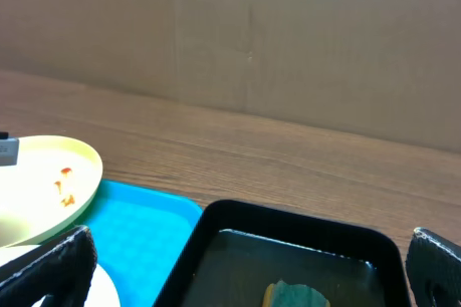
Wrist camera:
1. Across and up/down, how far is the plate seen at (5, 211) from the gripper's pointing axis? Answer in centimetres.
left by 26.5; down by 15.9
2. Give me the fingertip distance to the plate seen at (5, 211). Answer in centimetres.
37.1
